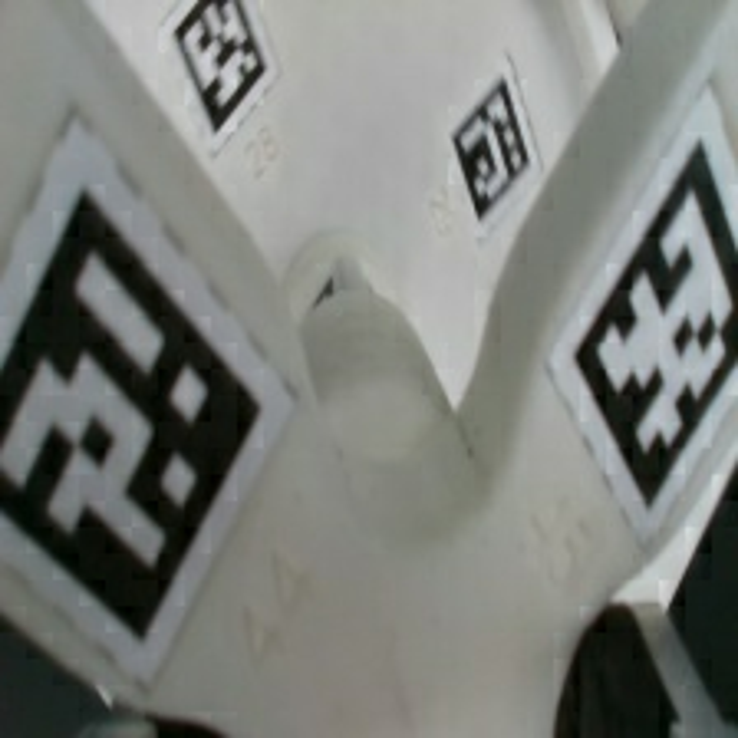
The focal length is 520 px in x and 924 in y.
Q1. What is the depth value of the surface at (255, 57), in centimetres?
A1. 16.1 centimetres

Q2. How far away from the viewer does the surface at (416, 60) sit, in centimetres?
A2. 16.7 centimetres

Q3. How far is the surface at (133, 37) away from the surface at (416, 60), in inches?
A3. 3.4 inches

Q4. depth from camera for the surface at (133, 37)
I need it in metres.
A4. 0.154 metres

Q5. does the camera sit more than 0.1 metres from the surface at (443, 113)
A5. Yes

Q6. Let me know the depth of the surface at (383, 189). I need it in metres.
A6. 0.172 metres

